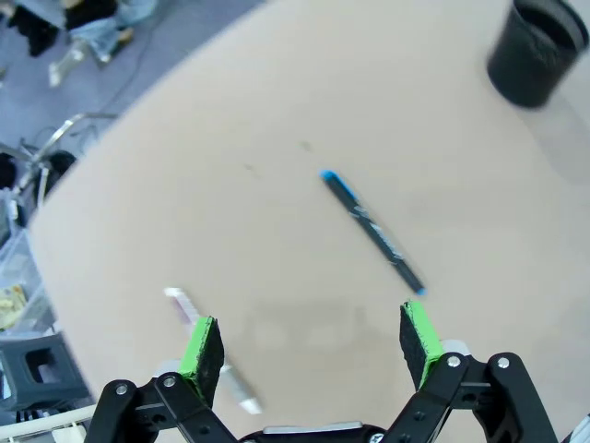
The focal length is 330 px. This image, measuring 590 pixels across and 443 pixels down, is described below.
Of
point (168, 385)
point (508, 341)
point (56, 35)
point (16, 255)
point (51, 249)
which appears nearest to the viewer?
point (168, 385)

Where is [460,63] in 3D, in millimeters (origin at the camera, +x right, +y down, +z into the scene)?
(173, -168, 288)

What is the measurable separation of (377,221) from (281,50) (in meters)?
0.211

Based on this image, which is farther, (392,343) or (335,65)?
(335,65)

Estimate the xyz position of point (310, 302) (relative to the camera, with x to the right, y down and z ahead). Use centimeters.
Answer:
(1.4, 6.6, 28.3)

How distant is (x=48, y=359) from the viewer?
134.1 centimetres

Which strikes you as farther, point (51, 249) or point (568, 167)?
point (51, 249)

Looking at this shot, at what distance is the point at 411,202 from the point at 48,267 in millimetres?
439

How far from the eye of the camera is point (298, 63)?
323 mm

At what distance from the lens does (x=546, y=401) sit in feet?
0.715

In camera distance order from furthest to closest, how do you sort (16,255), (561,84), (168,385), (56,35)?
(56,35) > (16,255) > (561,84) > (168,385)

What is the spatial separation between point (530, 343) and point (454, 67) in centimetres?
27.8

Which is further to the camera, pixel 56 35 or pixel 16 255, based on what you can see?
pixel 56 35

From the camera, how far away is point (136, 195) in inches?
13.29

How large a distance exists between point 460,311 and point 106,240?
1.209 feet

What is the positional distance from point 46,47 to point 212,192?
2.911 metres

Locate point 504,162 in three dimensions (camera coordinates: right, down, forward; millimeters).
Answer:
(197, -58, 265)

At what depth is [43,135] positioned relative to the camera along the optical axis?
167.4 cm

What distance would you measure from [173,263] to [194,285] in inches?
1.25

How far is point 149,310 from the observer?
0.313 m

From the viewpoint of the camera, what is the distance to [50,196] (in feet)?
1.214

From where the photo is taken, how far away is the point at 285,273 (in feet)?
0.956

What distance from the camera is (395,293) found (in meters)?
0.269
